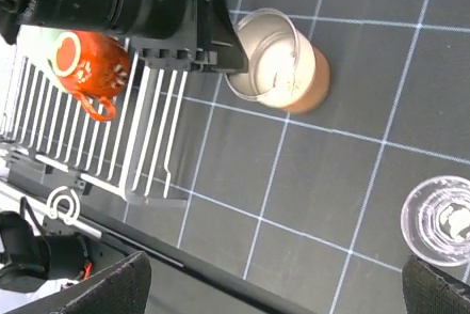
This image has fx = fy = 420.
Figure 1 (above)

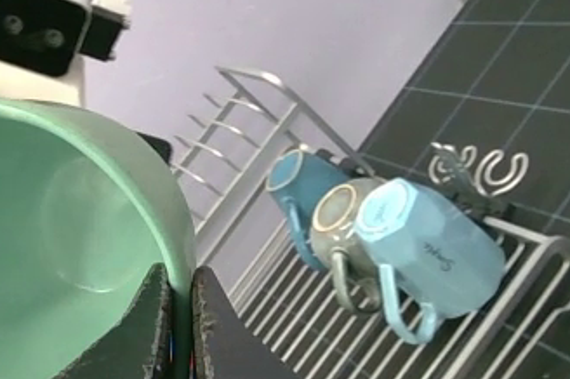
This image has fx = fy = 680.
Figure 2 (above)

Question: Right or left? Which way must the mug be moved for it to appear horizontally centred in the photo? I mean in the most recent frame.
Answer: Left.

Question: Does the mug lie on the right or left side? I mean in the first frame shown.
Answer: Left.

